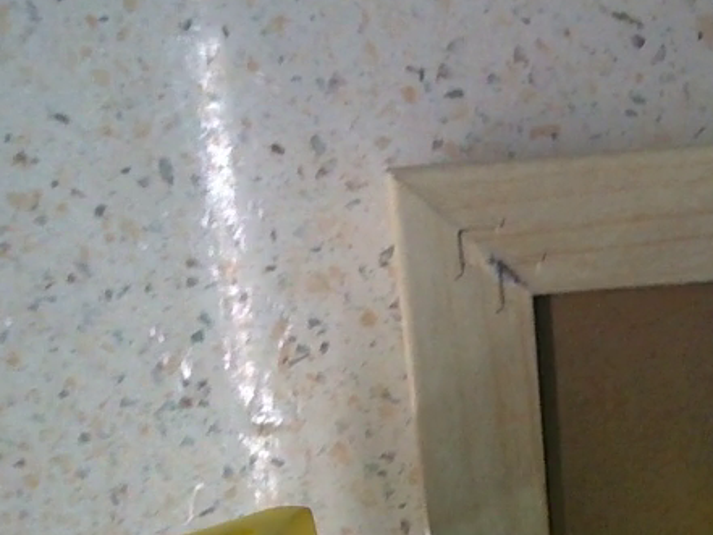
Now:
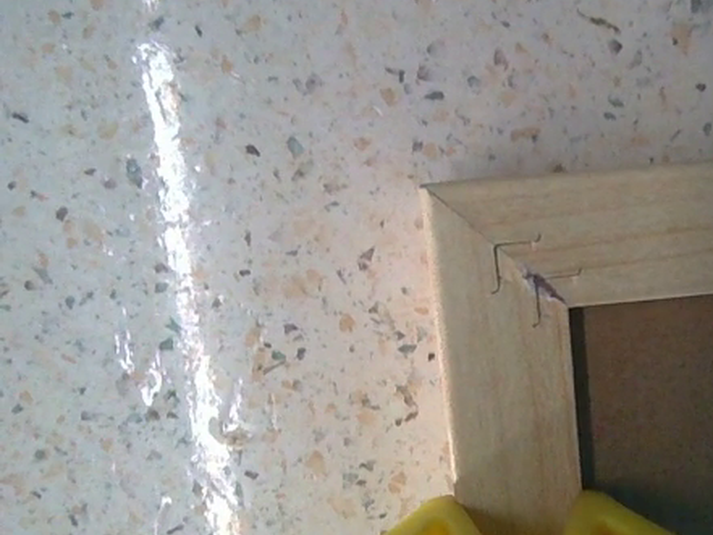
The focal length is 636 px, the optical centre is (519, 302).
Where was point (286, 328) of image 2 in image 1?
[310, 323]
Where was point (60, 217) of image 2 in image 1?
[99, 213]
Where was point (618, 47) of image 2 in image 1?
[641, 43]
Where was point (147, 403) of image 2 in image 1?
[181, 392]
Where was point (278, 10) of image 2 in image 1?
[301, 10]
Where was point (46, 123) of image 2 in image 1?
[85, 124]
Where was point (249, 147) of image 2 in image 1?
[274, 146]
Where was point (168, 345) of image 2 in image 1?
[200, 336]
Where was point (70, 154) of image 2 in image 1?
[107, 153]
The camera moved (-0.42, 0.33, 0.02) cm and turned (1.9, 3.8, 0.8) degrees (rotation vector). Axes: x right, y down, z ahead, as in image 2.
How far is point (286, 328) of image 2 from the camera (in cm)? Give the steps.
Match in image 1: (310, 323)
Lens distortion: small
Corrected for the turn = (310, 323) rotated by (-1.9, -3.8, -0.8) degrees = (262, 348)
Shift in x = 262 − 286 = -24 px
Pixels from centre = 262 − 519 = -257 px
Depth = (focal length × move right − pixels from centre × move ahead) / shift = (636 × (-0.42) − (-257) × 0.02) / (-24) = (-267.12 − (-5.14)) / (-24) = -261.98 / (-24) = 10.9 cm
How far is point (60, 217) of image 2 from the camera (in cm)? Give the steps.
Match in image 1: (99, 213)
Lens distortion: small
Corrected for the turn = (99, 213) rotated by (-1.9, -3.8, -0.8) degrees = (36, 237)
Shift in x = 36 − 60 = -24 px
Pixels from centre = 36 − 519 = -483 px
Depth = (focal length × move right − pixels from centre × move ahead) / shift = (636 × (-0.42) − (-483) × 0.02) / (-24) = (-267.12 − (-9.66)) / (-24) = -257.46 / (-24) = 10.7 cm
